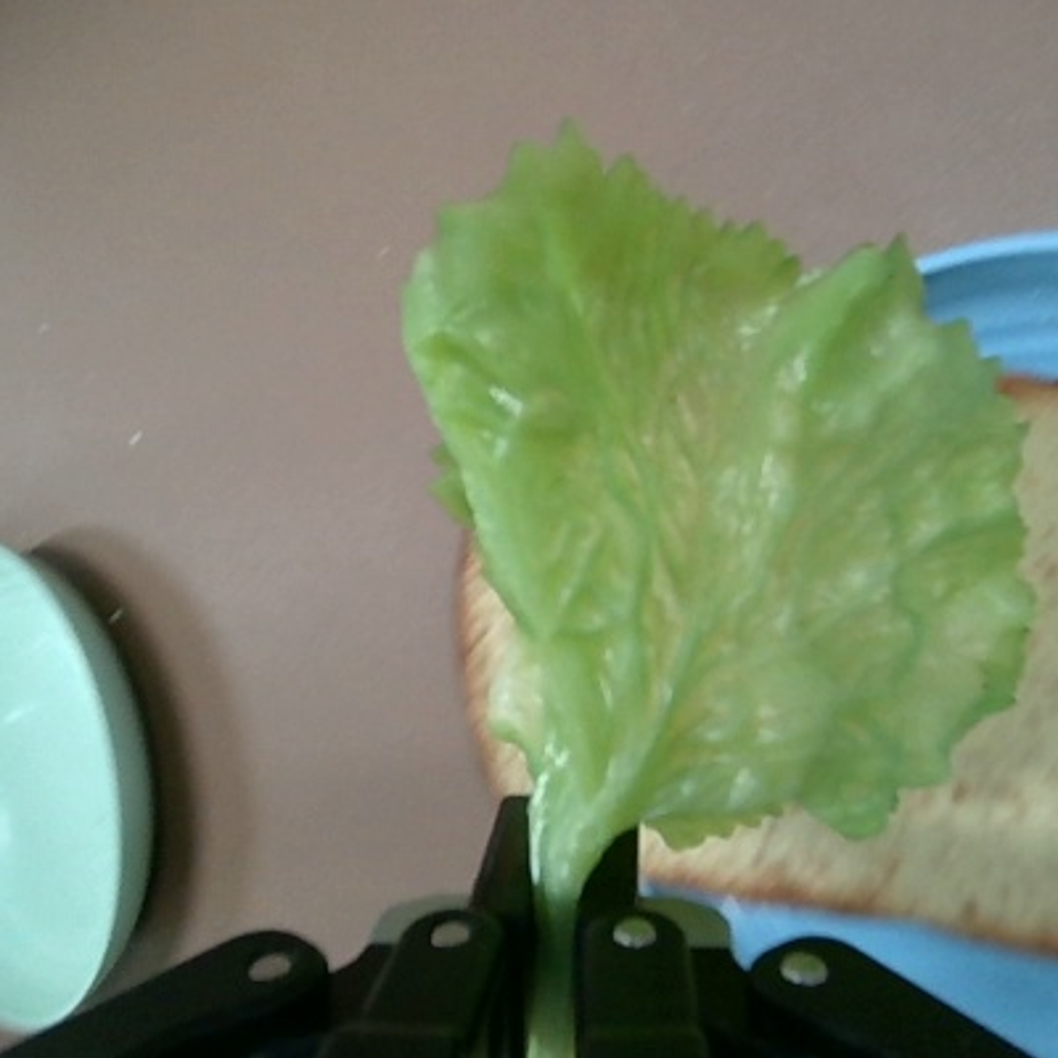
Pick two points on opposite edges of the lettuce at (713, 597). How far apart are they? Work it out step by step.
Physical size ≈ 6.9 cm
Edge pixels: (517, 630), (1023, 546)
Size in pixels = √((1023 − 517)² + (630 − 546)²) = 513 px
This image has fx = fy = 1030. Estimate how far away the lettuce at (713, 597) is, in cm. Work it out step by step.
Depth = focal length × physical size ÷ size in pixels = 1030 × 6.9 ÷ 513 = 13.9 cm
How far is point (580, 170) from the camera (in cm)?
12.8
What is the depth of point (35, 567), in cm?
43.1
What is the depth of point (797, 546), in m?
0.13
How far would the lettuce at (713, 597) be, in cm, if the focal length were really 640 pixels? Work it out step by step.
Depth = focal length × physical size ÷ size in pixels = 640 × 6.9 ÷ 513 = 8.6 cm
